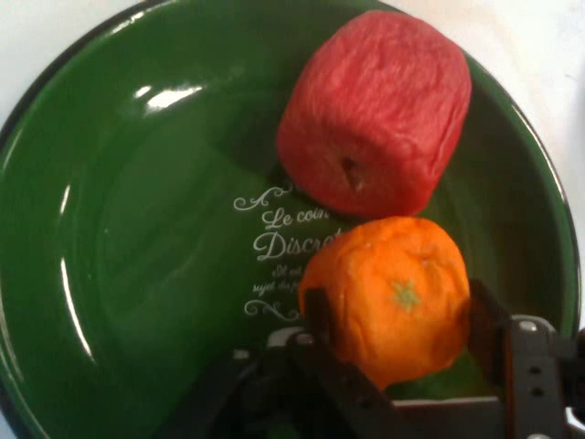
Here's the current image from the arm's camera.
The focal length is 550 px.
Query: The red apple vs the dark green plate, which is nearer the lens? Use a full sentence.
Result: When the red apple and the dark green plate are compared by distance to the camera, the closer is the red apple.
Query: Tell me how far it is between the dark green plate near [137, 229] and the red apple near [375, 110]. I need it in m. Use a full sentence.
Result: Measured point to point, the dark green plate and the red apple are 0.106m apart.
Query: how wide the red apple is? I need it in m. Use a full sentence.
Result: The span of the red apple from edge to edge is 0.061m.
